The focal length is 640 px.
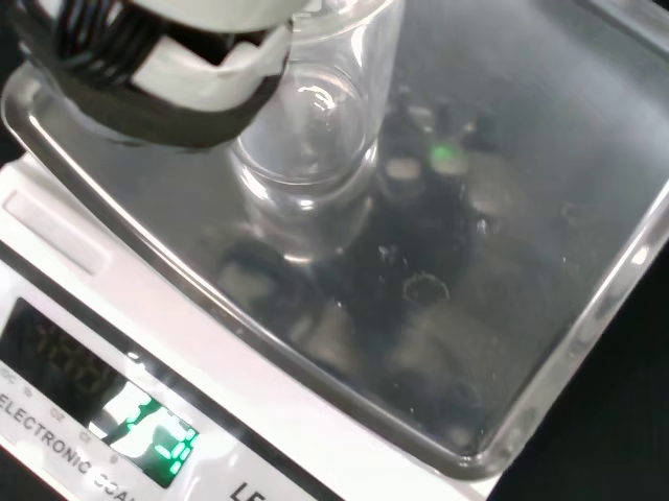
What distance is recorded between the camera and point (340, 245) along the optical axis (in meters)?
0.192

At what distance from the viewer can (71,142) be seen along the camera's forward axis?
0.655 feet

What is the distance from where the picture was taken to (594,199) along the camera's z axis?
195mm

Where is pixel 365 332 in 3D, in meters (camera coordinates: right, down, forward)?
(0.008, 0.024, 0.185)

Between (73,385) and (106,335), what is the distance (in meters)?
0.023

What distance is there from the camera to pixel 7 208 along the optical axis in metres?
0.209

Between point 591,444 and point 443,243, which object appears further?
point 591,444

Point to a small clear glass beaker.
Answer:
(313,136)

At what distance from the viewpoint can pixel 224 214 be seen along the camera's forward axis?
194 millimetres

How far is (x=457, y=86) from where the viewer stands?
0.665 ft

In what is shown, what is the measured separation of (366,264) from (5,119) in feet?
0.395

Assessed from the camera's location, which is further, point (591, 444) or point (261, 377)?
point (591, 444)

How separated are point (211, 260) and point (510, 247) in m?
0.089

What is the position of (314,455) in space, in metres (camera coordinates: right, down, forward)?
(-0.007, 0.061, 0.191)

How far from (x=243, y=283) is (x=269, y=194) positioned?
1.13 inches

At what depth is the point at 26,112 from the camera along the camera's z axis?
201 millimetres

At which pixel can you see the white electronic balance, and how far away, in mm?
[543,314], 186 mm

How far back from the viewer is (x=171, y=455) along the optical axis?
0.203 m
